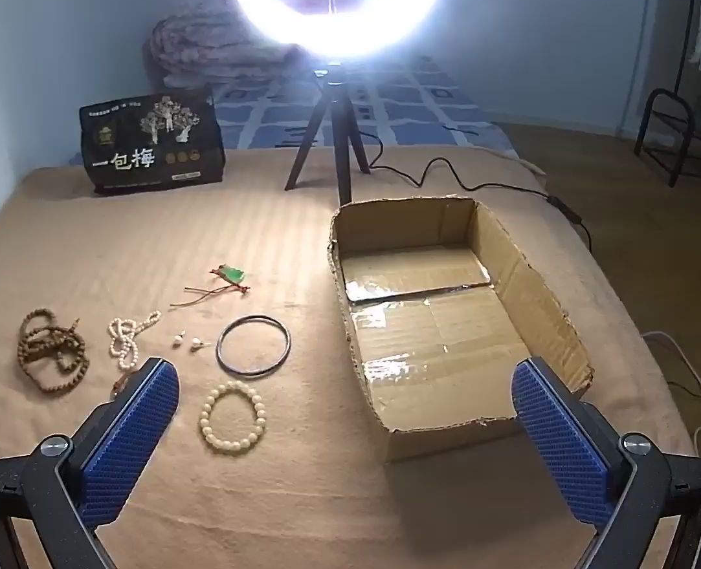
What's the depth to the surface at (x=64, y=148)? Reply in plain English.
The surface at (x=64, y=148) sits about 72 cm away.
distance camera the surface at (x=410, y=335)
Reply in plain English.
36 cm or so.
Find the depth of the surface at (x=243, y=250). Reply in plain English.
Maybe 46 cm.
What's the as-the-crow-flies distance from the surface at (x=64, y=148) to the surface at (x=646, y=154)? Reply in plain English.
Looks like 236 cm.
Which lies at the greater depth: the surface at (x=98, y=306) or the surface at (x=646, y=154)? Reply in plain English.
The more distant is the surface at (x=646, y=154).
